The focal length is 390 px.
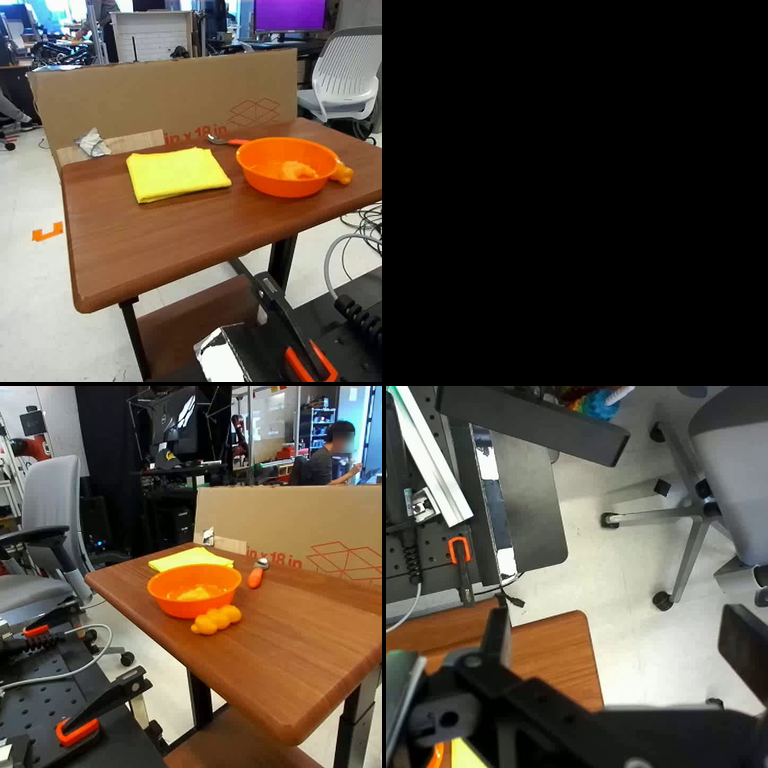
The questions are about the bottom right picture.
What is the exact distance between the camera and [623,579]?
1.421 m

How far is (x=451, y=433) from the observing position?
1.868 feet

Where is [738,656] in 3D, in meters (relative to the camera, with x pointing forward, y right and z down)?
(0.151, 0.061, 0.030)

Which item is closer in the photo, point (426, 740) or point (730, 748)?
point (730, 748)

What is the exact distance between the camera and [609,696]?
1431 millimetres

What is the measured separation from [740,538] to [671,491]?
551 mm

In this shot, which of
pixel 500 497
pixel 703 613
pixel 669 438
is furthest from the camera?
pixel 703 613

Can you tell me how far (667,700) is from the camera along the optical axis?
1.497m

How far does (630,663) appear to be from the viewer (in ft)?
4.746

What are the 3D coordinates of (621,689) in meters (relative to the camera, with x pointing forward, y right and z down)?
(1.442, 0.161, 0.413)

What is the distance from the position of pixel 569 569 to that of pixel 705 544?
534 millimetres

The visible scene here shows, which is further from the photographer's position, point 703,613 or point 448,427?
point 703,613

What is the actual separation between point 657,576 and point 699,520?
0.832 feet

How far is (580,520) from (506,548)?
0.780 meters

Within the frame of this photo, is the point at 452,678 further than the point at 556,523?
No

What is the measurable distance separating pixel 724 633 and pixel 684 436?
56.54 inches

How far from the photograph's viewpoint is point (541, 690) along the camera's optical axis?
0.305ft

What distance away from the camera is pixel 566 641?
0.620 metres

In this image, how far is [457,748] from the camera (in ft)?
1.871

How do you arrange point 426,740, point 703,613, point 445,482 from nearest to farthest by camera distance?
point 426,740 < point 445,482 < point 703,613

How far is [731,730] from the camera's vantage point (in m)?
0.091

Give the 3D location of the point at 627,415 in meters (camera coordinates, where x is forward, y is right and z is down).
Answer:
(1.397, 0.178, -0.575)

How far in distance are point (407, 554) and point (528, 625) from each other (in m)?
0.209
